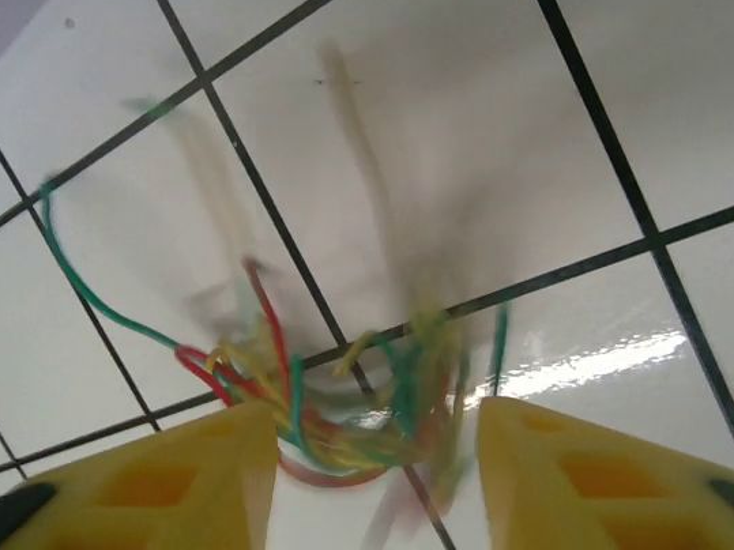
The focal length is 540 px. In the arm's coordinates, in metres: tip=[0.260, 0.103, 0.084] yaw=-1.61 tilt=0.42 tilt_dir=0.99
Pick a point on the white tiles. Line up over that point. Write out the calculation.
White tiles: at (406, 60)
Spot straight below the gripper: (464, 282)
Offset right in the image ≈ -0.017 m
Offset up in the image ≈ 0.064 m
Image right, in the arm's axes = (cos(yaw), sin(yaw)) = (cos(-1.61), sin(-1.61)) = (-0.039, -0.999)
Image up, in the arm's axes = (-sin(yaw), cos(yaw)) = (0.999, -0.039)
Move = offset right · image right + offset up · image up = -0.017 · (-0.039, -0.999) + 0.064 · (0.999, -0.039) = (0.065, 0.014) m
Target = tip + move = (0.260, 0.103) + (0.065, 0.014) = (0.325, 0.117) m
Distance to move = √(0.065² + 0.014²) = 0.066 m
Already lined up (within 0.02 m)? 0.066 ≥ 0.02, so no
